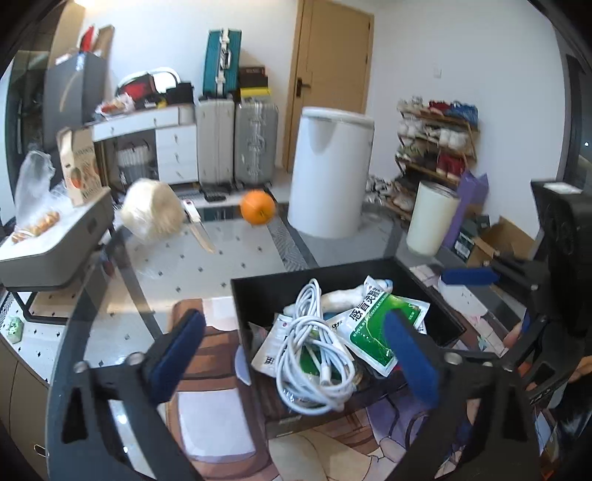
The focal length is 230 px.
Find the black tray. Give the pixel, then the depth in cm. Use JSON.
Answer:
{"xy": [259, 292], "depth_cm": 19.1}

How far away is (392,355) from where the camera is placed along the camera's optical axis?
151 mm

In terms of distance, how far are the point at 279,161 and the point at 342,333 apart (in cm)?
237.6

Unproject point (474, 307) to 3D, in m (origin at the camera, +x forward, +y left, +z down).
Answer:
(0.267, -0.285, 0.098)

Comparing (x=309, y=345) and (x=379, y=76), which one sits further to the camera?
(x=379, y=76)

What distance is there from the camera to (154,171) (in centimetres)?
158.1

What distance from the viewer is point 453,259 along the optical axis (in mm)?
391

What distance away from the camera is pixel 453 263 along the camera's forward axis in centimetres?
37.5

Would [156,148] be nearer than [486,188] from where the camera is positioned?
No

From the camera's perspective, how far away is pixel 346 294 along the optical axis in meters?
0.193

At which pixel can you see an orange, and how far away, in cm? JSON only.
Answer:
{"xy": [258, 207], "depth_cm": 38.7}

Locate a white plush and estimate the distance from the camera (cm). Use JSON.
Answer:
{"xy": [340, 296], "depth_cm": 19.3}

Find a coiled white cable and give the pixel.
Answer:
(315, 344)

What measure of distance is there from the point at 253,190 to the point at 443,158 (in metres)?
1.550

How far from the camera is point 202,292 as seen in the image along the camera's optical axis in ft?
0.859

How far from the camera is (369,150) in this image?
13.89 inches

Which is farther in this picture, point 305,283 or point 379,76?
point 379,76

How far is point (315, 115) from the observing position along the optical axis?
12.44 inches

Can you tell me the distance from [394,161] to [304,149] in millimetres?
2030

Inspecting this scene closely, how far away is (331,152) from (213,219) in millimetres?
257

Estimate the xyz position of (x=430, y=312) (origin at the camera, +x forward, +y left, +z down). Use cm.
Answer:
(18.3, -13.0, 6.3)
